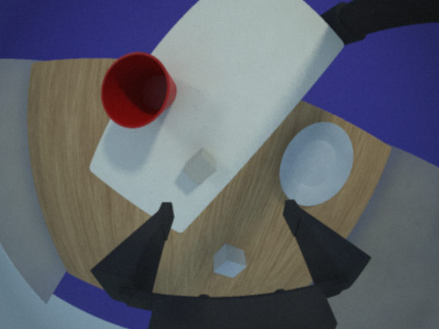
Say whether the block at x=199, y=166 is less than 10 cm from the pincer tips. nope
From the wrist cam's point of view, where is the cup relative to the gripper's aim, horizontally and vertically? left: 14.0 cm, up: 11.8 cm
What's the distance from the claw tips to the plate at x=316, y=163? roughly 25.3 cm
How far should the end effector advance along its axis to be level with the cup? roughly 14.9 cm
